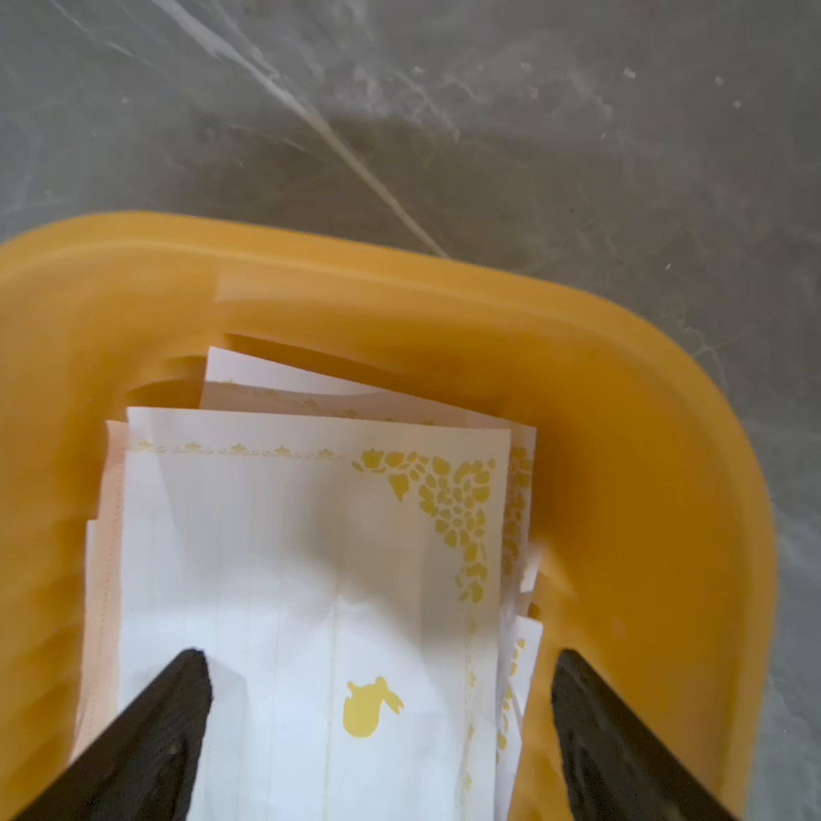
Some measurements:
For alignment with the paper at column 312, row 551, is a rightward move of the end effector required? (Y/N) N
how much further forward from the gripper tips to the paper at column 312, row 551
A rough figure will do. Around 1 in forward.
